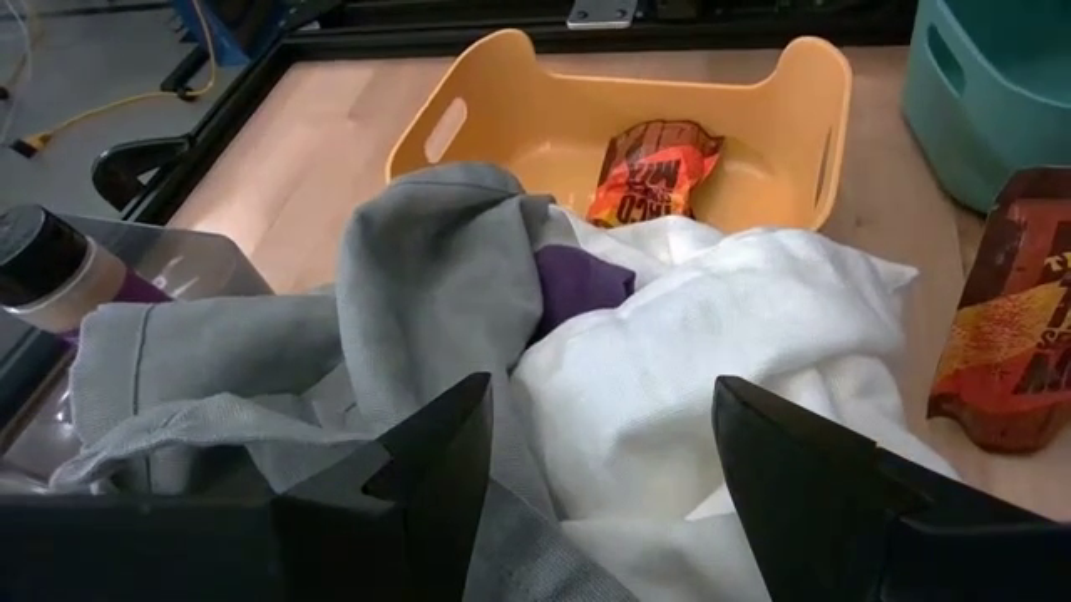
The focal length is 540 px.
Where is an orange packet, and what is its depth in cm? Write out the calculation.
Location: (658, 168)
Endpoints: (599, 173), (710, 173)
Size in the image = 710 − 599 = 111 px
Real size ≈ 6.4 cm
Distance = focal length × real size / size in the image = 540 × 6.4 / 111 = 31.1 cm
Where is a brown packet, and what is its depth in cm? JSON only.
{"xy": [1013, 318], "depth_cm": 17.6}
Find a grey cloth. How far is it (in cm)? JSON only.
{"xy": [402, 286], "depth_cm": 17.6}
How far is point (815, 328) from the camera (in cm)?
13.6
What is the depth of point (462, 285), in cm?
18.7
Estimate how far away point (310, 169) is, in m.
0.421
